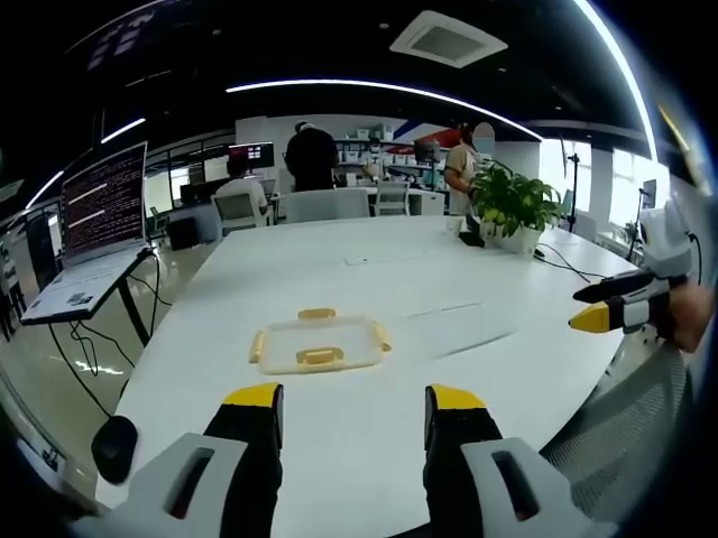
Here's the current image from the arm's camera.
sensor-to-surface at (476,373) distance (m): 0.277
measured distance the surface at (450,333) to the surface at (439,92) (m): 5.318
measured depth of the surface at (178,382) (m): 0.247
the surface at (439,92) distance from viewpoint (m): 3.565
range to the surface at (532,155) (m): 4.396
line length the surface at (476,373) to the surface at (410,299) (m): 0.214
measured depth of the surface at (450,333) (m): 0.362
